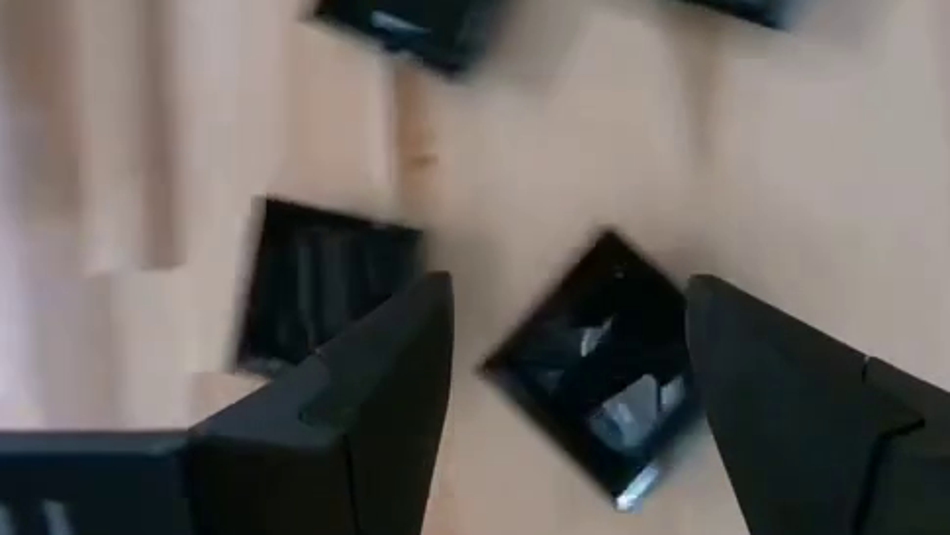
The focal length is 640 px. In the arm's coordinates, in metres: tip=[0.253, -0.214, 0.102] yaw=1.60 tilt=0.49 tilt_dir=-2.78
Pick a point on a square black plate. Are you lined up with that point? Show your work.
Square black plate: pixel (600, 361)
Going straight down, the gripper lands at: (605, 289)
Offset right in the image: about -0.002 m
Offset up in the image: about -0.022 m
Image right, in the arm's axes = (cos(yaw), sin(yaw)) = (cos(1.60), sin(1.60)) = (-0.029, 1.000)
Image up, in the arm's axes = (-sin(yaw), cos(yaw)) = (-1.000, -0.029)
Move = offset right * image right + offset up * image up = -0.002 * (-0.029, 1.000) + (-0.022) * (-1.000, -0.029) = (0.022, -0.001) m
Target = tip + move = (0.253, -0.214) + (0.022, -0.001) = (0.275, -0.215) m
Length of the move = sqrt(0.022^2 + (-0.001)^2) = 0.022 m
Lined up (within 0.02 m)? 0.022 >= 0.02, so no
